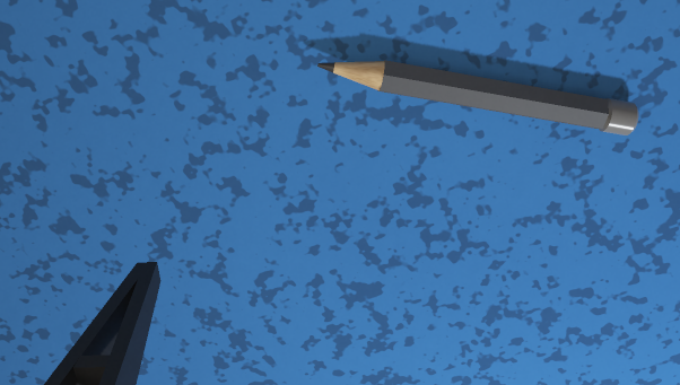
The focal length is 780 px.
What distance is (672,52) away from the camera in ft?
0.769

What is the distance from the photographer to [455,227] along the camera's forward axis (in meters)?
0.273

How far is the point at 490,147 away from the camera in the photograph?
25.4 centimetres

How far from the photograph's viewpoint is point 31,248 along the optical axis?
280mm

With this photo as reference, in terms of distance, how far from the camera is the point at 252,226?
0.274 metres

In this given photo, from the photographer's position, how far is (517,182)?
262 mm

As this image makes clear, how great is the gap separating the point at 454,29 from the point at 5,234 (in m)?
0.172

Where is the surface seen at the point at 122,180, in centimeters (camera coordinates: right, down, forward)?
(-7.3, -0.4, 26.3)

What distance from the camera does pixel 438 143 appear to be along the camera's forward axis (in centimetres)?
25.4

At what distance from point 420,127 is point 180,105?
3.04 inches

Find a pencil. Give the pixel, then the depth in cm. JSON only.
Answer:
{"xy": [491, 95], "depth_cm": 23.2}

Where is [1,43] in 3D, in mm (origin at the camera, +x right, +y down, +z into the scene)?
(-102, -45, 234)

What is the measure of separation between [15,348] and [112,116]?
0.118 meters

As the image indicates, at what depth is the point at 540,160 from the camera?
0.257 meters
